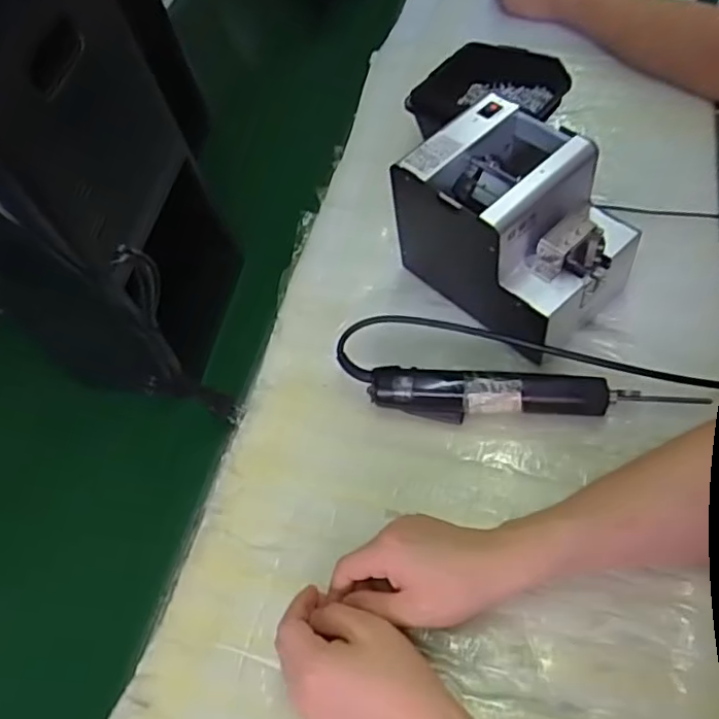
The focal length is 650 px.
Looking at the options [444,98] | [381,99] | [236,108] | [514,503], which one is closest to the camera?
[514,503]

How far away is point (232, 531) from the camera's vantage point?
0.557 meters

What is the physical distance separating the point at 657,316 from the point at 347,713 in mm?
428

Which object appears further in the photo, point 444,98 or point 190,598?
point 444,98

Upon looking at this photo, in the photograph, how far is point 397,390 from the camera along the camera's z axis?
570 millimetres

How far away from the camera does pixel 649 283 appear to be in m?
0.614

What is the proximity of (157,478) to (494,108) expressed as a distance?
53.1 centimetres

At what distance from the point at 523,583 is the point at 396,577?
88 millimetres

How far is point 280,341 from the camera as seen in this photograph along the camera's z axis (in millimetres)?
653

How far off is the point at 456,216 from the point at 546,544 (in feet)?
0.865

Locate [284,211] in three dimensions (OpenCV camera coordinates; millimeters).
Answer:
(-201, -399, 1761)

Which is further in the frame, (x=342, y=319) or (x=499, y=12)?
(x=499, y=12)

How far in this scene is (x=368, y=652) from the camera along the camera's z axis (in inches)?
16.81

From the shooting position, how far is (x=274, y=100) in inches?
59.05

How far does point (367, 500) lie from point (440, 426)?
0.299 feet

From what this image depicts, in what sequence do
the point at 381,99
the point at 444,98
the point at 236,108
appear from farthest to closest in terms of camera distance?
1. the point at 236,108
2. the point at 381,99
3. the point at 444,98

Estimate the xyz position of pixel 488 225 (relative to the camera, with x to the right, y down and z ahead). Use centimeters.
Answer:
(10.1, -10.5, 51.2)

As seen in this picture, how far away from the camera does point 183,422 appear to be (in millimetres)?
744

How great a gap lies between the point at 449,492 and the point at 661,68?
58.9cm

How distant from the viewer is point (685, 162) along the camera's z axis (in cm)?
69.4

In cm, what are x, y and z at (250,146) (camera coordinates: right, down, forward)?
(-26.7, -52.3, 160.5)

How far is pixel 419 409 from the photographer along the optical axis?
57.3 cm

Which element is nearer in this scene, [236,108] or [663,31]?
[663,31]
